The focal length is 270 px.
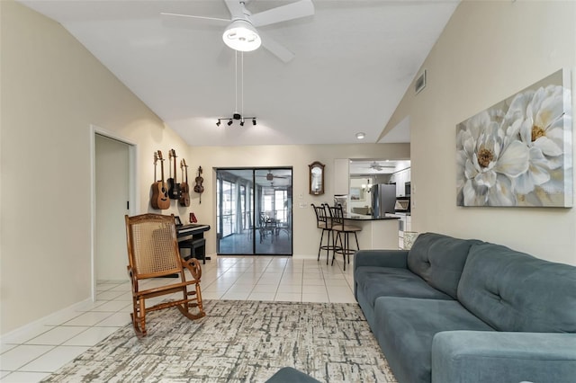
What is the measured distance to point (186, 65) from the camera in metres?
3.40

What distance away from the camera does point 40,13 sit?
2.66 meters

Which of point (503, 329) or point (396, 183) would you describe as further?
point (396, 183)

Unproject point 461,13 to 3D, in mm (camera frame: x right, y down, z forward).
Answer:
(1579, -1620, 2453)

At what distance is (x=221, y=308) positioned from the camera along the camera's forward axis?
2947 mm

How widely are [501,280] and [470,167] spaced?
1109 millimetres

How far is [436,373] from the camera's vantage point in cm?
113

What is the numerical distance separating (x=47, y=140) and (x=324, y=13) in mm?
3025

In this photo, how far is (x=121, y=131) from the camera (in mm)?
3760

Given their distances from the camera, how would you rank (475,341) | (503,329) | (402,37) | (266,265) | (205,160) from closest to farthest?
(475,341) → (503,329) → (402,37) → (266,265) → (205,160)

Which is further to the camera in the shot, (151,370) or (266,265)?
(266,265)

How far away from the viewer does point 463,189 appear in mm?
2418

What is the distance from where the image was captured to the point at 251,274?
4410 millimetres

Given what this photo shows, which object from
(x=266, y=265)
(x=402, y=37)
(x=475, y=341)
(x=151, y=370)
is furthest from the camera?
(x=266, y=265)

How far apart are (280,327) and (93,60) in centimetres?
376

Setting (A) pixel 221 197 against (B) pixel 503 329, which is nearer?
(B) pixel 503 329

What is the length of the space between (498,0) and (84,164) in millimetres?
4258

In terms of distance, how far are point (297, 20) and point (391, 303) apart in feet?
8.82

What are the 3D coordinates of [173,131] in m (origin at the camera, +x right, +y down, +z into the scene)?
(-2.21, -1.15, 5.19)

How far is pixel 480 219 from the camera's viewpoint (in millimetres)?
2234

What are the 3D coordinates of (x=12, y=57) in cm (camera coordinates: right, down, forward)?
(-246, -120, 240)

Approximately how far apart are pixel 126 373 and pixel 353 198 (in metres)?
9.31

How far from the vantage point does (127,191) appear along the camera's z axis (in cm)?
409
